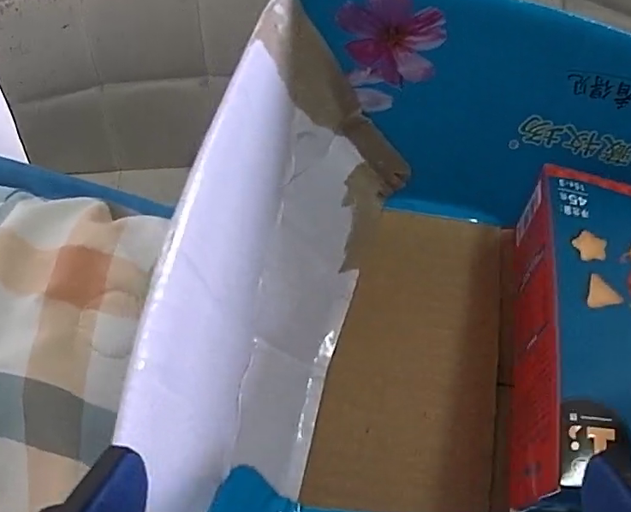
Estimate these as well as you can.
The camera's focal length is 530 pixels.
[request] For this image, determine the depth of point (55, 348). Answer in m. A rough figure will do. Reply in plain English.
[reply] The z-distance from the camera to point (55, 348) is 0.21 metres.
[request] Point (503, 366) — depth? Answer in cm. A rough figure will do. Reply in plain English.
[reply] The depth of point (503, 366) is 23 centimetres.
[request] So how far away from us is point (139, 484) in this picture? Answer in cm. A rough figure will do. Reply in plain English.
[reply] From the lens, point (139, 484) is about 10 centimetres away.
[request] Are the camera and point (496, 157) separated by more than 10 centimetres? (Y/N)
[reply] Y
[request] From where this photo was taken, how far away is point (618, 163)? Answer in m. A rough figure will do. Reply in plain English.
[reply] Measured from the camera, point (618, 163) is 0.23 metres away.
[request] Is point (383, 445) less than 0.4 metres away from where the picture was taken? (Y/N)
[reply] Y
